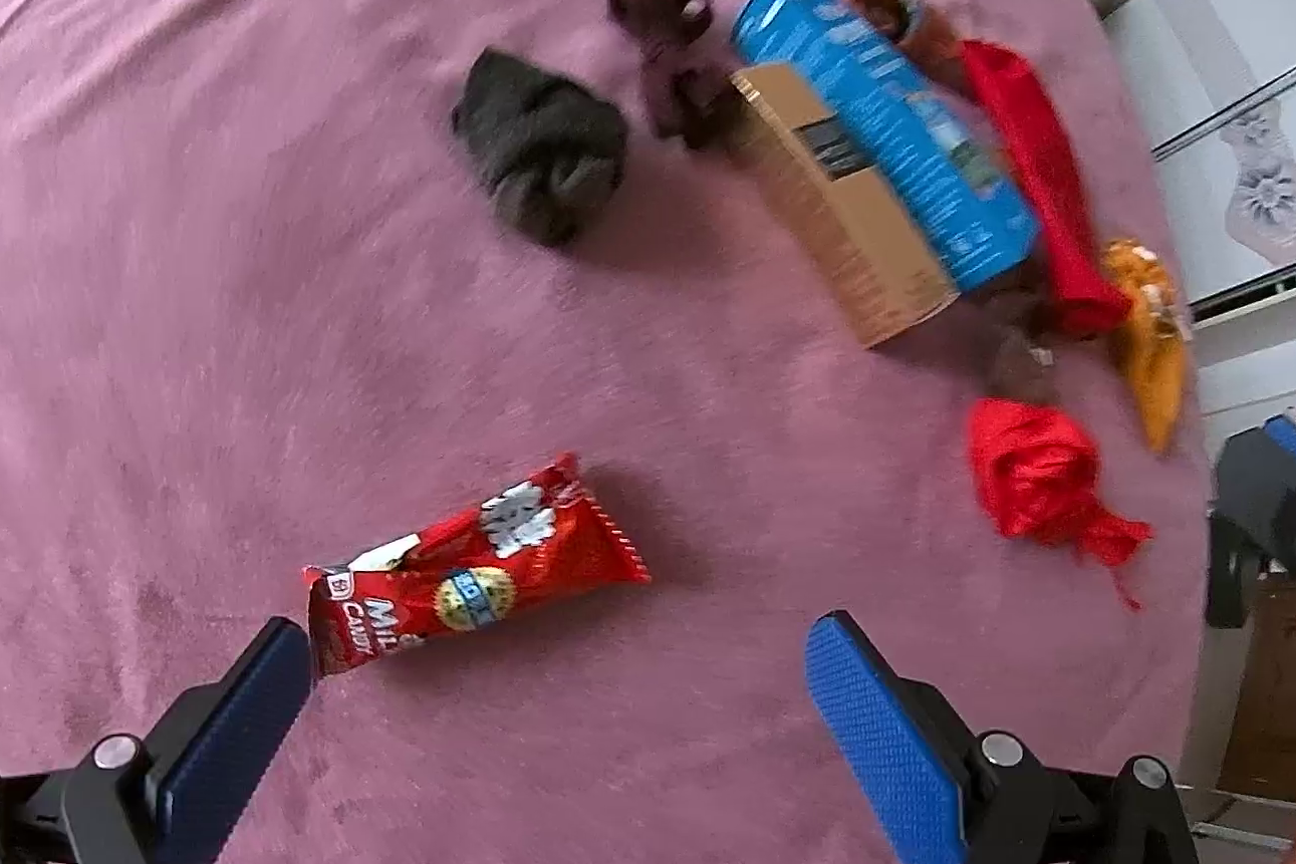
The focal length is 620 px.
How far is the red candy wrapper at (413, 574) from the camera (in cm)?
18.7
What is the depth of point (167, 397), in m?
0.185
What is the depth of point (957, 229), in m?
0.224
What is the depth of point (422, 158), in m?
0.213
